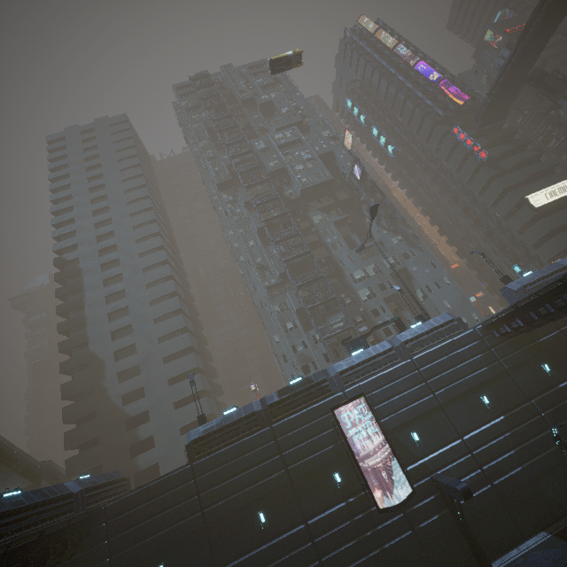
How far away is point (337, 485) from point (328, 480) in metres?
0.64

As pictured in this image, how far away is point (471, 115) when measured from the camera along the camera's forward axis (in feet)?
173

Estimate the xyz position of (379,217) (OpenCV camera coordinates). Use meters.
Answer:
(15.00, -10.30, 44.25)

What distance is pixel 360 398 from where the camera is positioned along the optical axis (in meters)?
21.3

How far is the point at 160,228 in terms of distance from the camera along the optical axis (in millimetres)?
50750

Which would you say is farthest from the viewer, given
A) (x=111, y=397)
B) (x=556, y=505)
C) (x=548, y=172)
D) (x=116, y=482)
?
(x=548, y=172)

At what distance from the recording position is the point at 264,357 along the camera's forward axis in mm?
69500

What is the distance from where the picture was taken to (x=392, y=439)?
65.6 ft

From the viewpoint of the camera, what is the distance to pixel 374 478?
19.0m

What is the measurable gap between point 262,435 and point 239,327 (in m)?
53.1

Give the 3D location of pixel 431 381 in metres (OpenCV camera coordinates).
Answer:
(11.21, 7.40, 21.42)

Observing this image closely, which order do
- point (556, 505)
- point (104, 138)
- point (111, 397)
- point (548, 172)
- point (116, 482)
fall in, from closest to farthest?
point (556, 505) < point (116, 482) < point (111, 397) < point (548, 172) < point (104, 138)

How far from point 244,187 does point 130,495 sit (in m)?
41.6

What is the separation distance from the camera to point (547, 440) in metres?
19.4

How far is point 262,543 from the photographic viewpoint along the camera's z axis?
707 inches

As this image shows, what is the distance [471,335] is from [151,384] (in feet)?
117

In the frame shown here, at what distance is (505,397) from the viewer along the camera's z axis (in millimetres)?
20891

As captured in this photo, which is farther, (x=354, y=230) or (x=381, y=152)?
(x=381, y=152)

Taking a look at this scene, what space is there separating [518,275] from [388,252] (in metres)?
18.0

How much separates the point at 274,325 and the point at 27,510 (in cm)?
3031

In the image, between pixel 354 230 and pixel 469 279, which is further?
pixel 469 279

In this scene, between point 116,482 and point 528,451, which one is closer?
point 528,451

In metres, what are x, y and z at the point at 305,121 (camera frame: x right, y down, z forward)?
(4.47, -33.29, 58.38)
